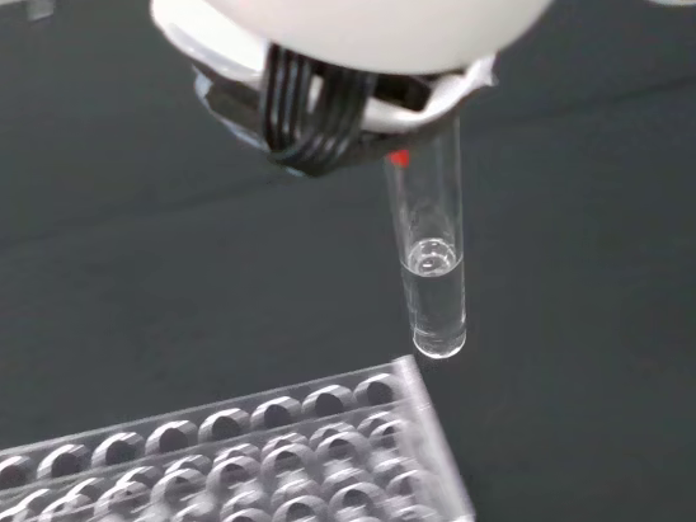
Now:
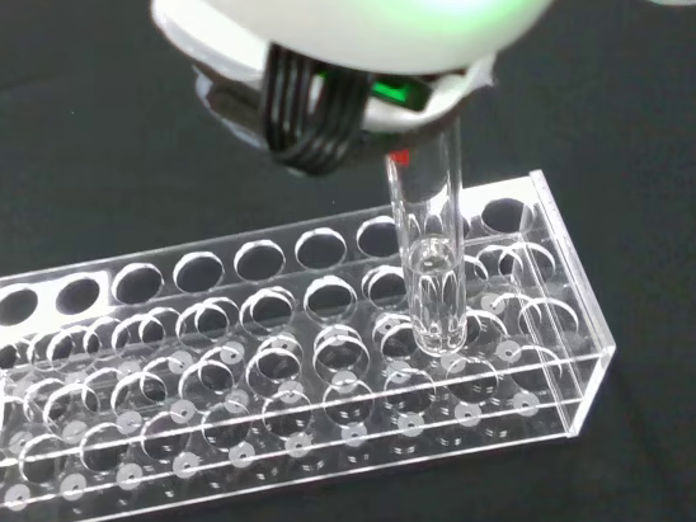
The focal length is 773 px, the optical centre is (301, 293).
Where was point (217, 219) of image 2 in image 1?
[146, 385]
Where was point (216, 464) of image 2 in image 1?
out of view
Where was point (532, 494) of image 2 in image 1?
out of view
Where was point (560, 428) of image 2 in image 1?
out of view
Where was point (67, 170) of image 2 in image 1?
[9, 341]
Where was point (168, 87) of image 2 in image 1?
[103, 260]
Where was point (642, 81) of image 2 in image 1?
[510, 255]
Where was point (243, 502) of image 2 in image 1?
out of view
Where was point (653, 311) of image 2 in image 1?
[522, 464]
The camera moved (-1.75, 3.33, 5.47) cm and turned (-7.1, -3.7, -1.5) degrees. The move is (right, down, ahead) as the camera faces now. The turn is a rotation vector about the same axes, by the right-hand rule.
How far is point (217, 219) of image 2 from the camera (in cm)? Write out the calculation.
In image 1: (146, 385)
Lens distortion: small
Corrected for the turn = (146, 385) rotated by (7.1, 3.7, 1.5) degrees = (197, 285)
Disparity in y = 285 - 219 = 66 px
Pixels from centre = 285 - 293 = -8 px
Depth = (focal length * move down - pixels from centre * move ahead) / disparity = (773 * 3.33 - (-8) * 5.47) / 66 = (2574.09 - (-43.76)) / 66 = 2617.85 / 66 = 39.7 cm
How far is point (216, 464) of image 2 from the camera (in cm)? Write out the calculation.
In image 1: out of view, so can't triangulate
Depth by eye: about 32.1 cm
